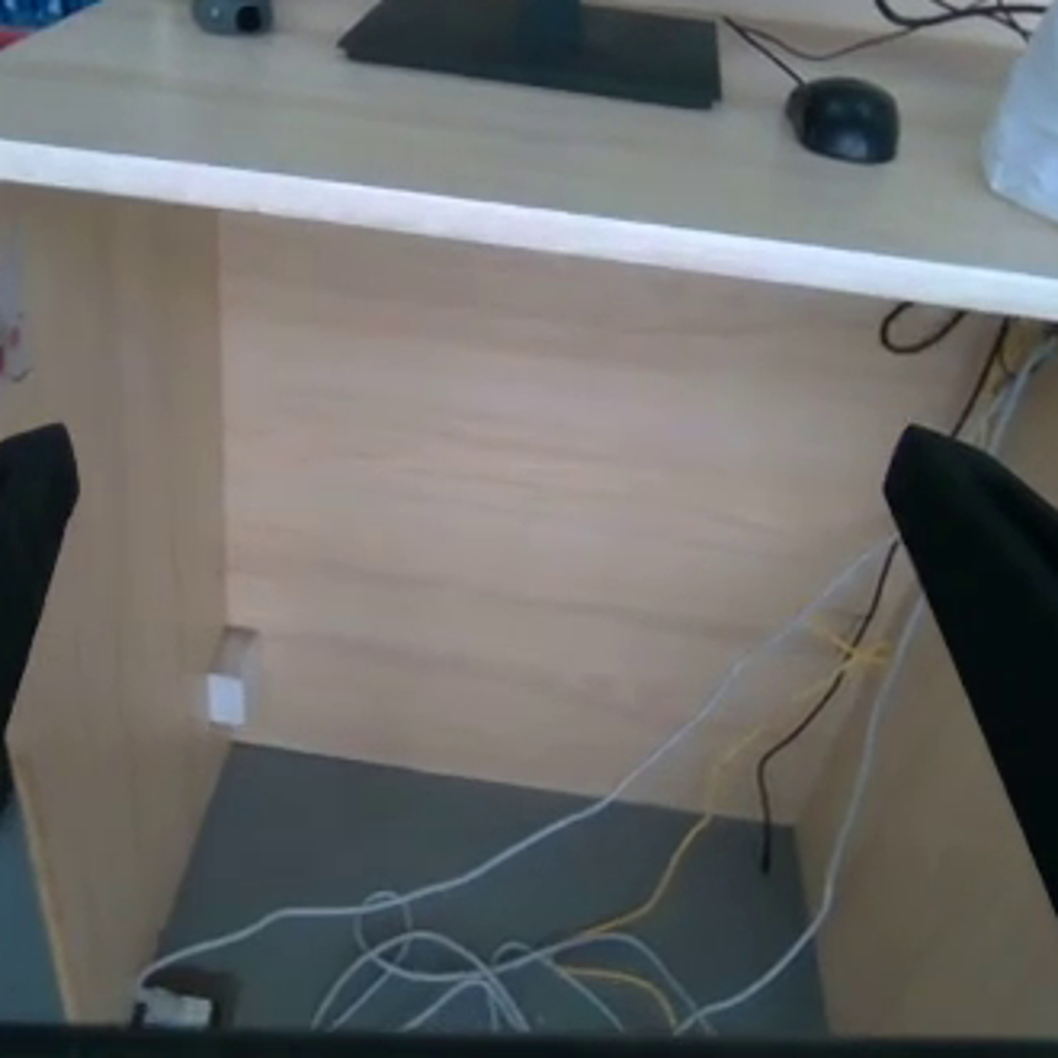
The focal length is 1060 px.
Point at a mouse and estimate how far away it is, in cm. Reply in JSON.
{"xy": [838, 110], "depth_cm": 55.7}
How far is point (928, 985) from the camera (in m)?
0.974
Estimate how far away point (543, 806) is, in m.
1.322
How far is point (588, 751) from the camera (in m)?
1.318
